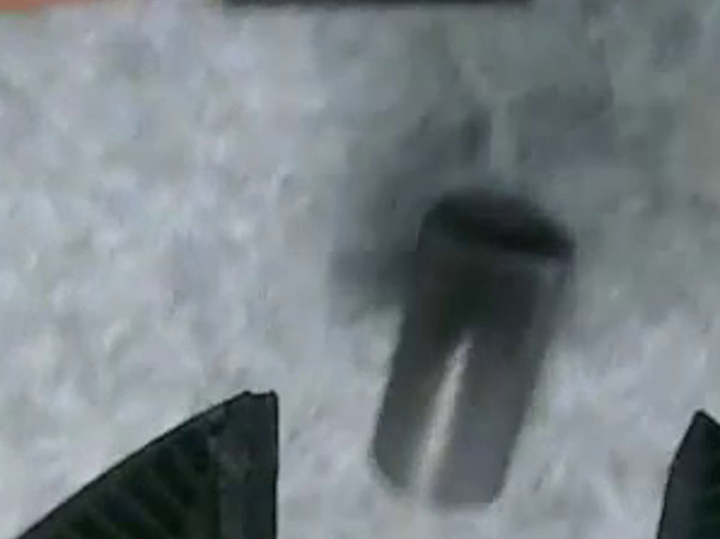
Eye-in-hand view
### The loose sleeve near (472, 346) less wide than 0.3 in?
no

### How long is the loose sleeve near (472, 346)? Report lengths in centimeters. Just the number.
3.9

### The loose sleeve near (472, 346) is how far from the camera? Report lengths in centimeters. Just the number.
12.7

